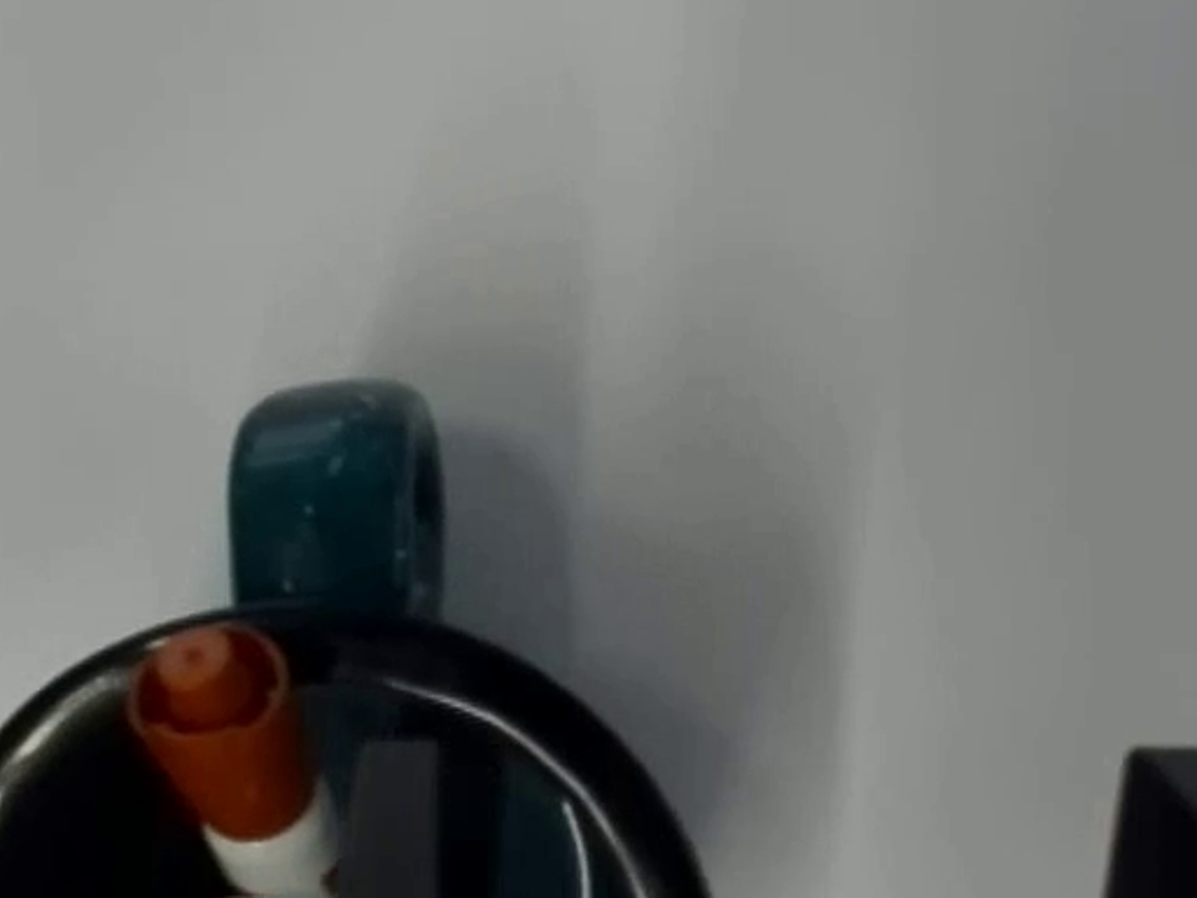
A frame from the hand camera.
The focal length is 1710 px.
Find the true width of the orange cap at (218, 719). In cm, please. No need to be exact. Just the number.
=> 2
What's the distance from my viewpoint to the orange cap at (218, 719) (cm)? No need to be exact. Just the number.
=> 20
